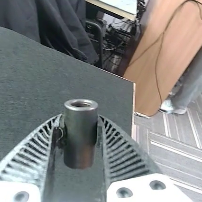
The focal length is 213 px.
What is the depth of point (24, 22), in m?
0.63
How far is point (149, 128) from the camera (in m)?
1.57
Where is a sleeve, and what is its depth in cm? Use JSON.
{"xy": [79, 138], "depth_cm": 12.4}
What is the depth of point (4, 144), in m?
0.23
